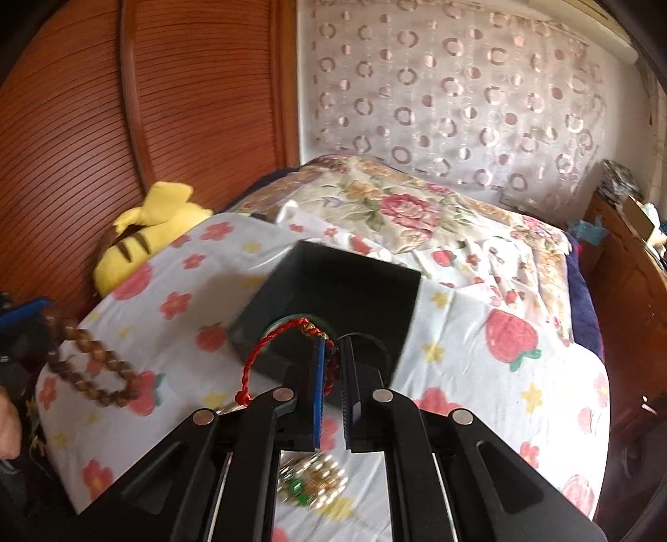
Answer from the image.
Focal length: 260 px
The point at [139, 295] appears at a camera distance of 0.28 meters.
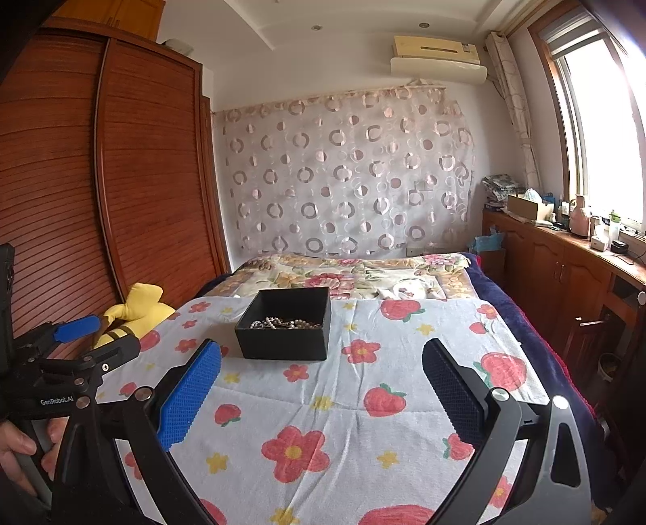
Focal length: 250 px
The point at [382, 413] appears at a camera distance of 0.24 meters.
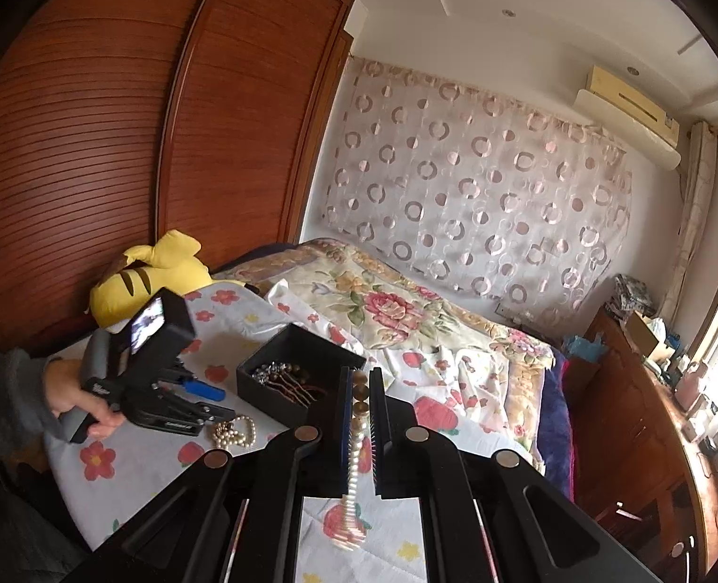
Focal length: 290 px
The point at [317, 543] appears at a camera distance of 0.21 meters.
